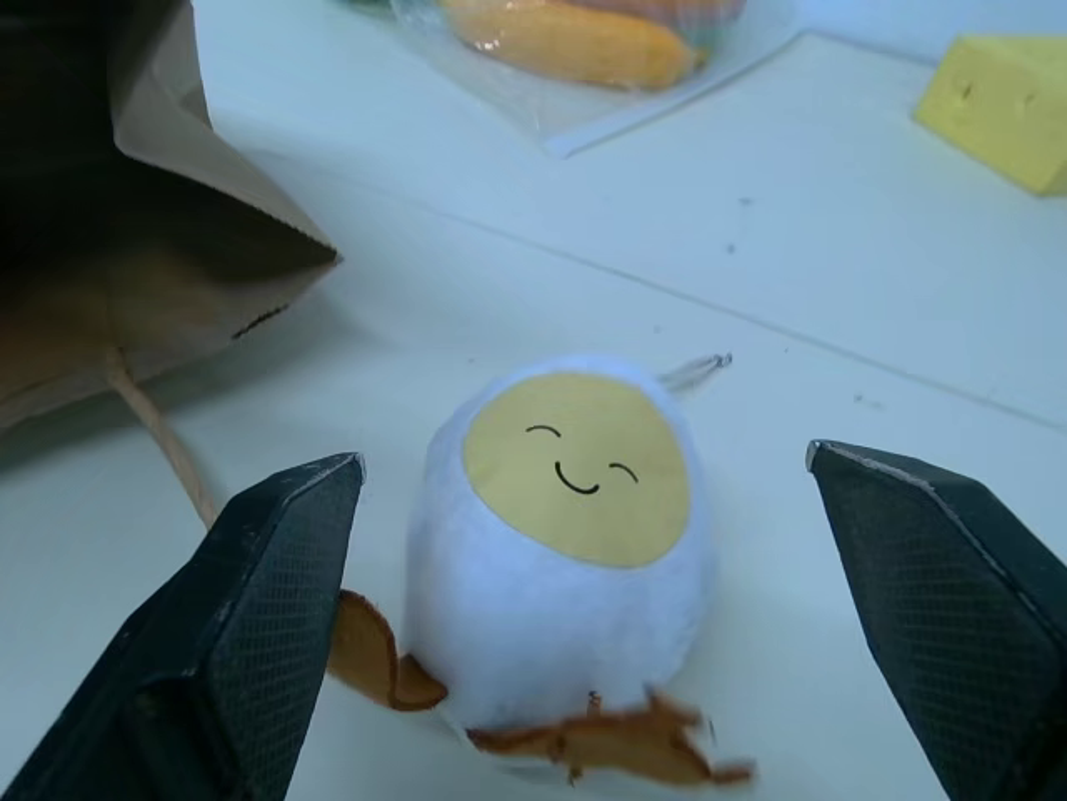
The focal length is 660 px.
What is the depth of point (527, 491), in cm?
12.4
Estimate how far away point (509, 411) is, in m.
0.141
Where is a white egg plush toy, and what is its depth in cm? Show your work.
Location: (566, 519)
Endpoints: (487, 388), (547, 762)
Size in pixels = √((547 − 487)² + (762 − 388)²) = 379 px
Actual size ≈ 7.5 cm
Depth = focal length × actual size / size in pixels = 660 × 7.5 / 379 = 13.1 cm
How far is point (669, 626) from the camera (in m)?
0.125
